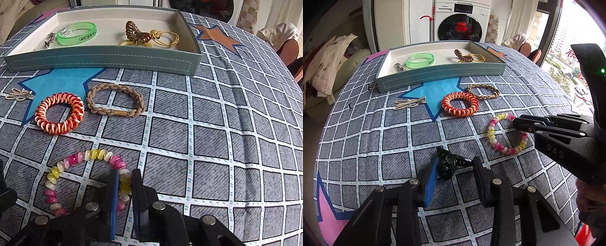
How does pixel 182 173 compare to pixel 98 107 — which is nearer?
pixel 182 173

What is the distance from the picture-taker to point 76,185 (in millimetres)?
116

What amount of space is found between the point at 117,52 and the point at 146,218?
0.580ft

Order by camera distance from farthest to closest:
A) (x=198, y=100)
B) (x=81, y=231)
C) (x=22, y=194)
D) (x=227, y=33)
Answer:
(x=227, y=33) > (x=198, y=100) > (x=22, y=194) > (x=81, y=231)

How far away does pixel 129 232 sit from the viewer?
0.329ft

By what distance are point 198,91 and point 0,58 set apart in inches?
15.68

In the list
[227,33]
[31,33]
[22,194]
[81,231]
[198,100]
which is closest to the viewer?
[81,231]

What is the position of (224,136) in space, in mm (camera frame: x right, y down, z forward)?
(78, 13, 161)

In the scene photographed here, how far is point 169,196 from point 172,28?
316 millimetres

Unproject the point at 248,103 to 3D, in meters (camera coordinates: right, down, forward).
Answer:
(0.133, -0.027, 0.194)

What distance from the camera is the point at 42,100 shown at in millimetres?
162

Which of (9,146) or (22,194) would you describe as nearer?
(22,194)

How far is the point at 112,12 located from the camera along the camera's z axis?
0.30 meters

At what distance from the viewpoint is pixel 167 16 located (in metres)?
0.32

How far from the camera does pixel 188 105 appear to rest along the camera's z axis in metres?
0.18

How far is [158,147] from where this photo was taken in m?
0.15

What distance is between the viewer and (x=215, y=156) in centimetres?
14.6

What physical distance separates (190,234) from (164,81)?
0.552 ft

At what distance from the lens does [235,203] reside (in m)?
0.12

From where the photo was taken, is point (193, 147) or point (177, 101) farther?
point (177, 101)

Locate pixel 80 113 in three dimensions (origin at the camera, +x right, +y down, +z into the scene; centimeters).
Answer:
(-6.7, -1.0, 14.6)

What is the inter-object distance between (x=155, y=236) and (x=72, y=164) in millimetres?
93

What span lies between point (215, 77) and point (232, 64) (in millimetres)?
73
